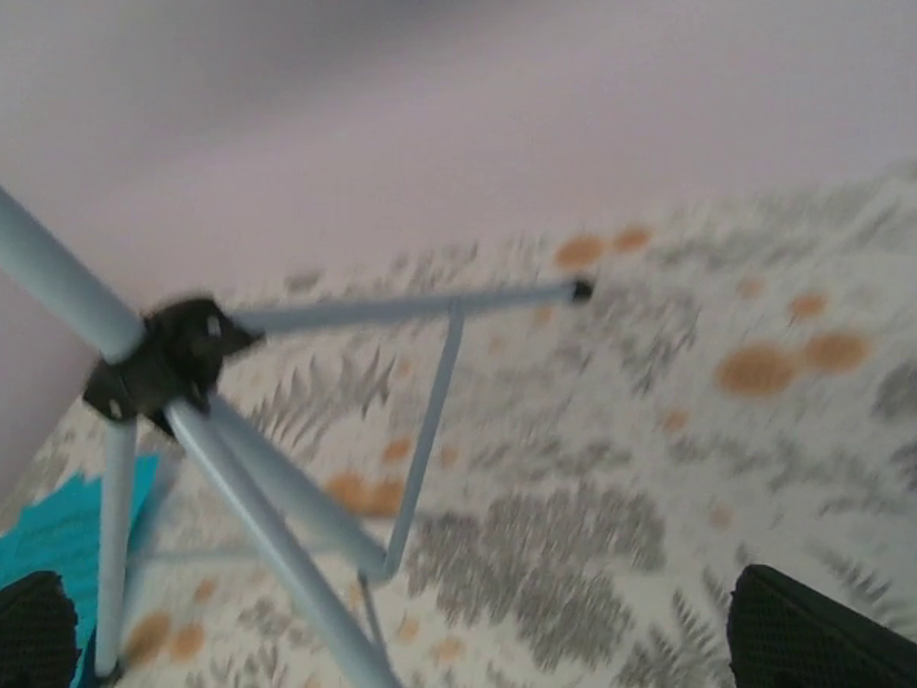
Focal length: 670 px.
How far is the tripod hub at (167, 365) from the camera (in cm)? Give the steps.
Physical span: about 5.4 cm
Opposite edges: (123, 420), (217, 305)
Span in the image = sqrt((217 - 123)^2 + (420 - 305)^2) = 149 px
Depth = focal length * physical span / span in the image = 670 * 5.4 / 149 = 24.3 cm
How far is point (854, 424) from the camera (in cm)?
33.0
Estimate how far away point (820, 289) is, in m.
0.391
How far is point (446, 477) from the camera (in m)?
0.440
